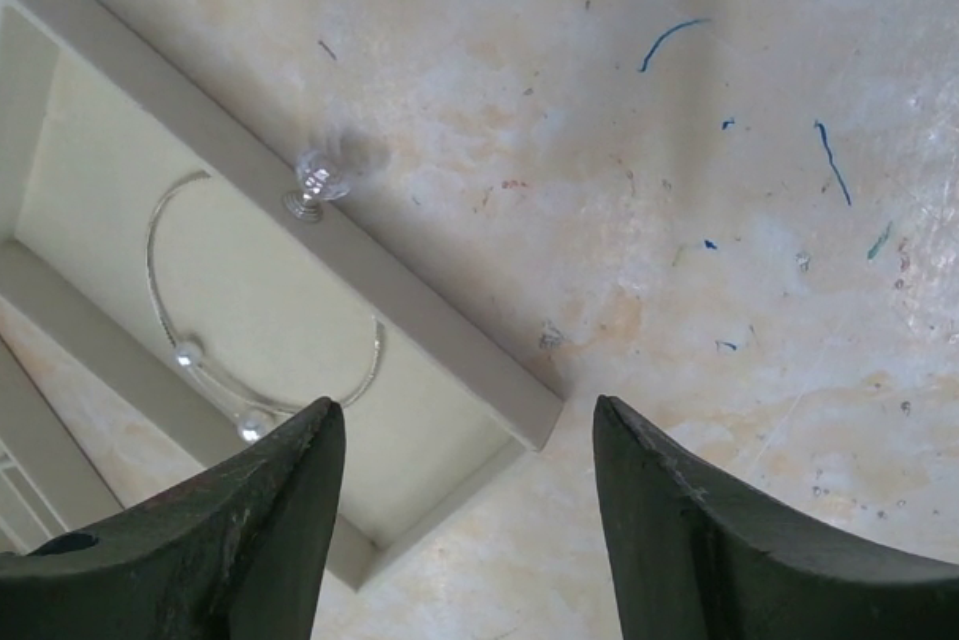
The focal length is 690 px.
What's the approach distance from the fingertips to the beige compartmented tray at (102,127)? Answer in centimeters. 14.2
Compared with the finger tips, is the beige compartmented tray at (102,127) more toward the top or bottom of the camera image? top
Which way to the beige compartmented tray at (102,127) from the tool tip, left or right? left
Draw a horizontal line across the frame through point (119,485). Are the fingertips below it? no
